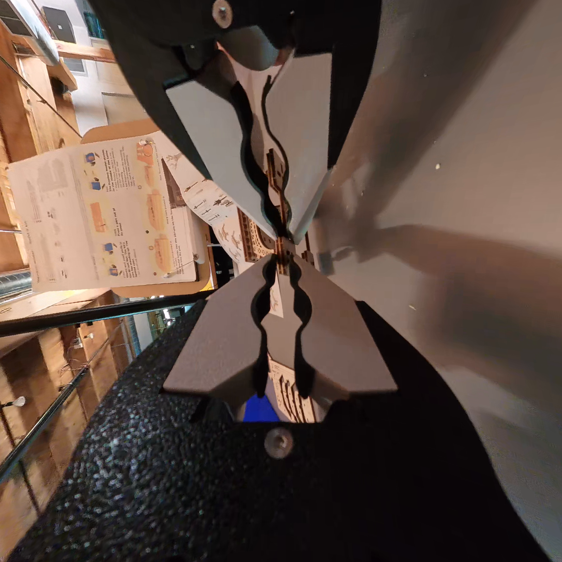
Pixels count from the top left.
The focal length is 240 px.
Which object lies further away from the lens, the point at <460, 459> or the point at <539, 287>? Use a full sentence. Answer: Measured from the camera, the farther of the point at <460, 459> and the point at <539, 287> is the point at <539, 287>.
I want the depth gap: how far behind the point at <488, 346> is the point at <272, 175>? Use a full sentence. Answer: Along the optical axis, the point at <272, 175> is offset behind the point at <488, 346> by 0.051 metres.
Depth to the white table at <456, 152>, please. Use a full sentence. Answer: The distance between the lens and the white table at <456, 152> is 0.101 metres.
